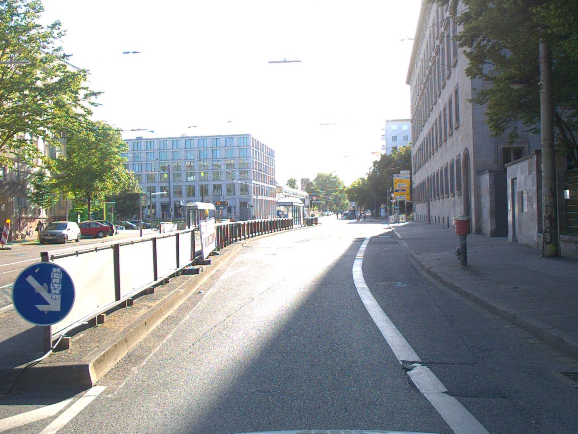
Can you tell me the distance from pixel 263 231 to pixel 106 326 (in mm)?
34314

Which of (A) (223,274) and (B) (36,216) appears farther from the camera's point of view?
(B) (36,216)

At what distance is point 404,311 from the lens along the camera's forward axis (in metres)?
9.13

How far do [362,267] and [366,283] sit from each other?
3.34 m

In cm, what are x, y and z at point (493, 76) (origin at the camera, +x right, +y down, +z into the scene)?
(621, -407, 1747)

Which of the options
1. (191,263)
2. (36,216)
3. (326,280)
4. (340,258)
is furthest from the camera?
(36,216)

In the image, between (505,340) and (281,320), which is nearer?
(505,340)

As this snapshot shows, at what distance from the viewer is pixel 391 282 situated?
12.8 metres

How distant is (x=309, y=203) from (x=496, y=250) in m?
52.3

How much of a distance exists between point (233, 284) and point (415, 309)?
4.80 meters

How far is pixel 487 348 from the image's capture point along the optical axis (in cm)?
687

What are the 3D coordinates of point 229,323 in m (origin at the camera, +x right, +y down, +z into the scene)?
(-0.84, 1.43, 8.32)

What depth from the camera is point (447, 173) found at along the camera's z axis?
42.7 metres

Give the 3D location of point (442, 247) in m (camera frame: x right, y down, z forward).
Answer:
(5.79, 1.10, 21.76)

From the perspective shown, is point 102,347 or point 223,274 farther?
point 223,274

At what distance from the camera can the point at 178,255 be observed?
43.9 feet

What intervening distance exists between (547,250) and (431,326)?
935cm

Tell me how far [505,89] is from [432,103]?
36539 mm

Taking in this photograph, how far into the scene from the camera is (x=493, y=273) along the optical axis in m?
12.6

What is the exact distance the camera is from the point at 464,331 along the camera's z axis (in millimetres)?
7742

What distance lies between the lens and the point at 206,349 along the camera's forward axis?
6.85m

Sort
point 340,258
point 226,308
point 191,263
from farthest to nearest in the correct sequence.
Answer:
point 340,258, point 191,263, point 226,308

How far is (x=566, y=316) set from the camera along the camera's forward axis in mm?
7728
